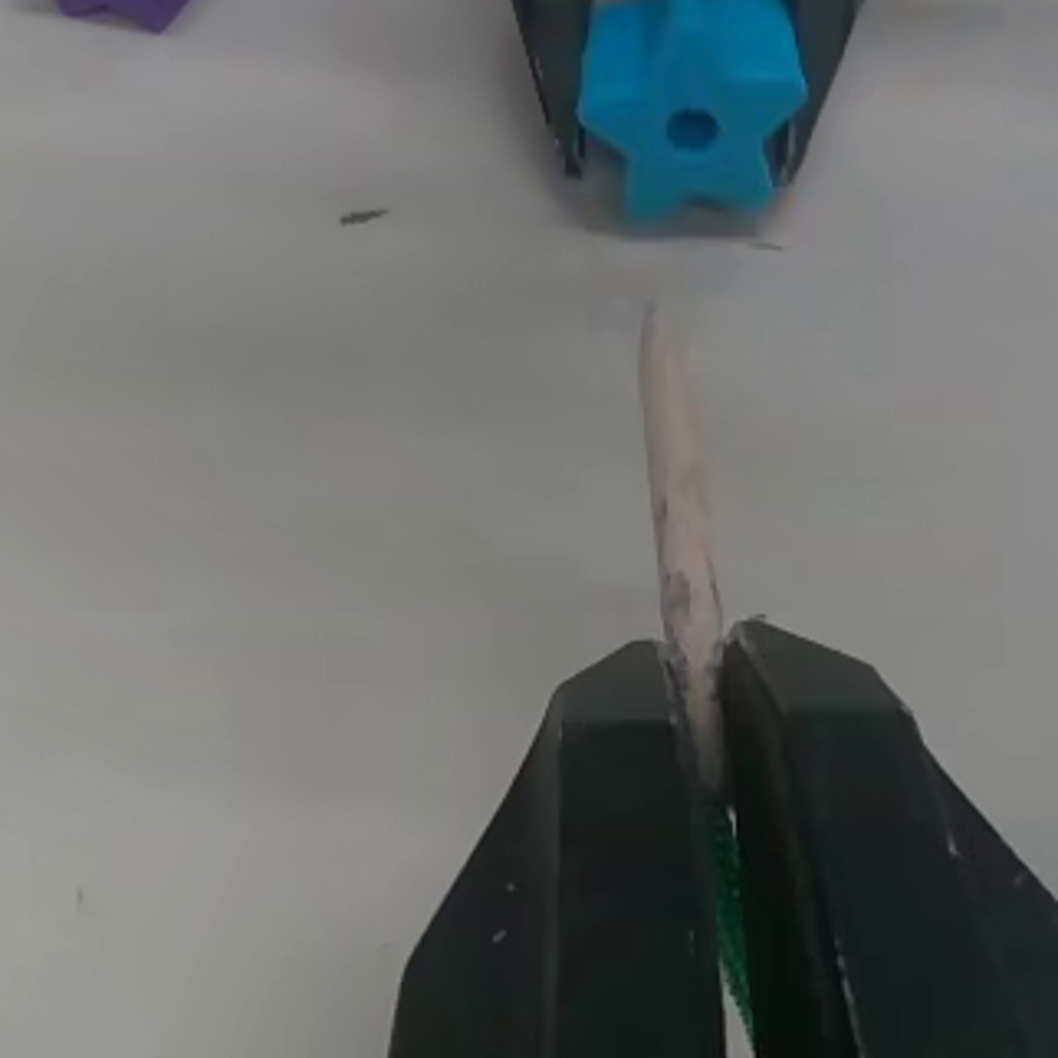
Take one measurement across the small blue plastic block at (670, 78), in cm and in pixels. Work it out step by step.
True span ≈ 3.2 cm
Edges: (586, 50), (786, 117)
Span in pixels = √((786 - 586)² + (117 - 50)²) = 211 px
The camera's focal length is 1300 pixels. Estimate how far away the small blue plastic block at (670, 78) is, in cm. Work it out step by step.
Depth = focal length × true span / span in pixels = 1300 × 3.2 / 211 = 19.7 cm
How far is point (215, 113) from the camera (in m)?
0.222
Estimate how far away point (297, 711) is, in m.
0.157
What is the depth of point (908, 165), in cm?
21.0
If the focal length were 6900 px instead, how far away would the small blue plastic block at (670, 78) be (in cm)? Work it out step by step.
Depth = focal length × true span / span in pixels = 6900 × 3.2 / 211 = 104.6 cm
